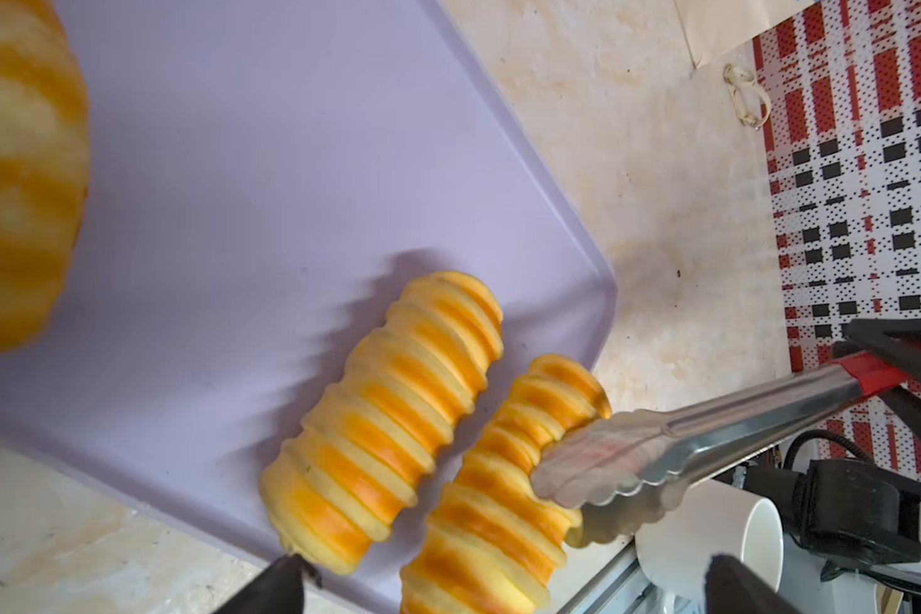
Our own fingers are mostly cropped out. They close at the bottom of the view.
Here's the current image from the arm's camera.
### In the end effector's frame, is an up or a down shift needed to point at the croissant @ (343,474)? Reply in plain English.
Move down.

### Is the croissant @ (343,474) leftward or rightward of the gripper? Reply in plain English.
Looks like left.

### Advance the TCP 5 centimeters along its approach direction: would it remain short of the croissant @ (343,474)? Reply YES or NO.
YES

